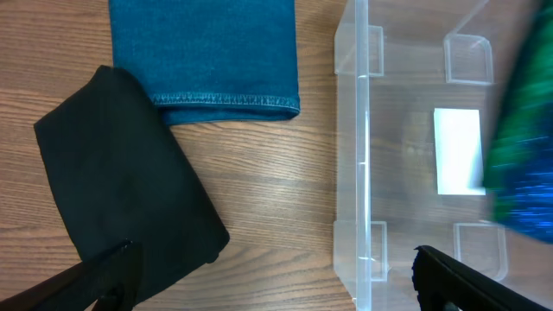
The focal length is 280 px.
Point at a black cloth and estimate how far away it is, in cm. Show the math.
Position in the image: (130, 193)
Edges: (70, 97), (176, 281)
Apparent size = sqrt((176 - 70)^2 + (281 - 97)^2) = 212 px
Physical size ≈ 22.5 cm
Depth = focal length * physical size / apparent size = 280 * 22.5 / 212 = 29.7 cm
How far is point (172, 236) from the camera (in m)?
0.302
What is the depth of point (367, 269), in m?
0.232
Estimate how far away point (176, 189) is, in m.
0.303
